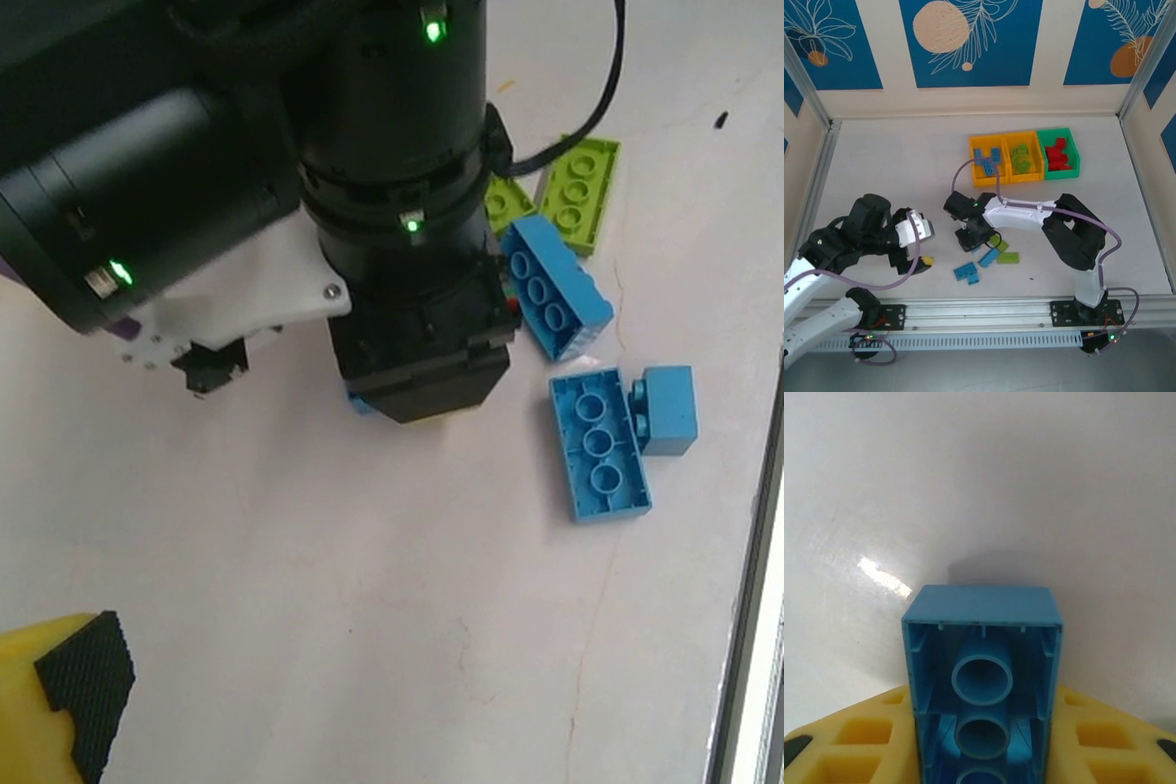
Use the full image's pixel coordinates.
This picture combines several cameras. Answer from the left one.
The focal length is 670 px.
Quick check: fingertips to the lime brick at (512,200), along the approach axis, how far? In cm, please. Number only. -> 28.8
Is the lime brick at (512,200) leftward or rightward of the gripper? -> right
